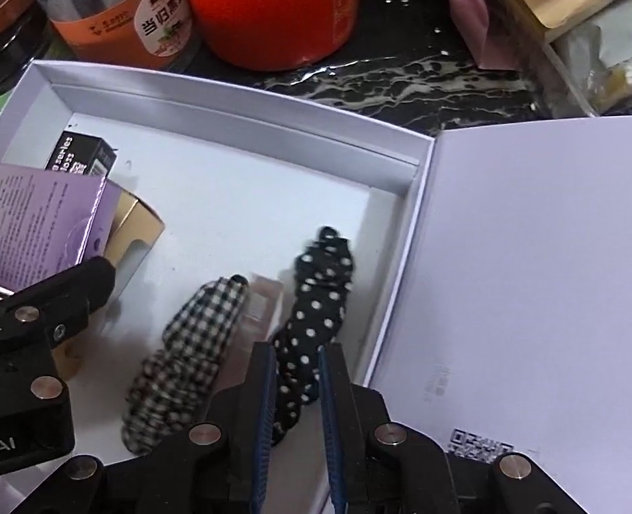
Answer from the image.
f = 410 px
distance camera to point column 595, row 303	9 centimetres
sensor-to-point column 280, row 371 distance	16 centimetres
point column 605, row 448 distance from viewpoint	7 centimetres
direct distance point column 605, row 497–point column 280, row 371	13 centimetres
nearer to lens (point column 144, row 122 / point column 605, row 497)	Point column 605, row 497
